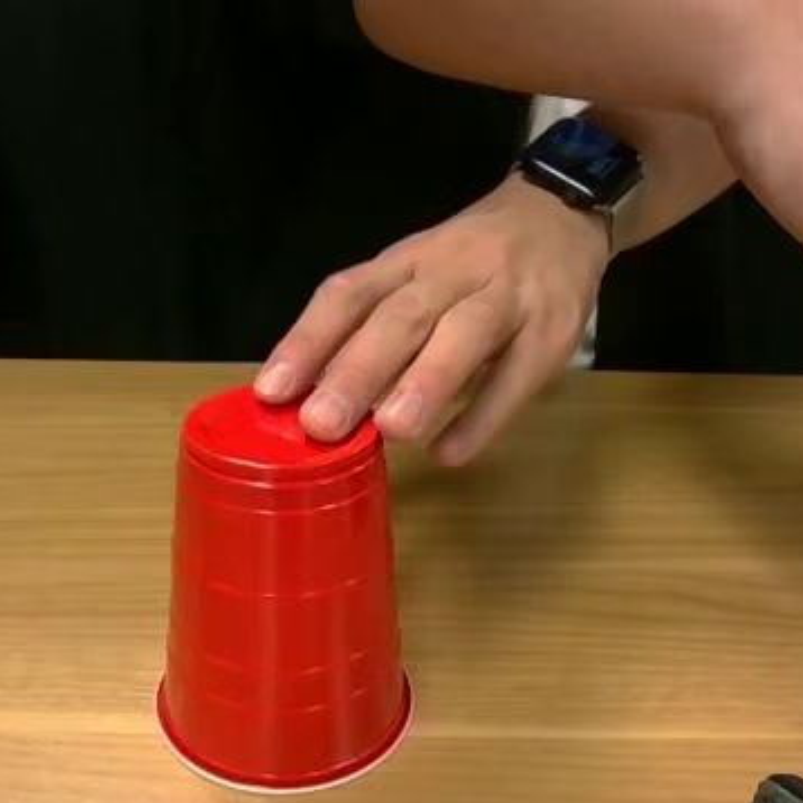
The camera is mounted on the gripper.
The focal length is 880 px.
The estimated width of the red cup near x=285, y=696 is 7.1 centimetres.
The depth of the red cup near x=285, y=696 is 27.6 centimetres.
